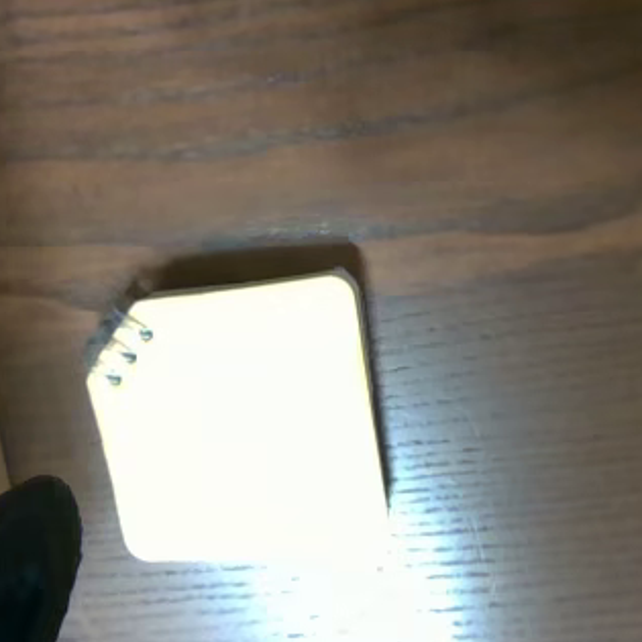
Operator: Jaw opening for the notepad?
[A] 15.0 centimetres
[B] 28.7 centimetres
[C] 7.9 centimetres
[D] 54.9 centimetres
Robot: [C]
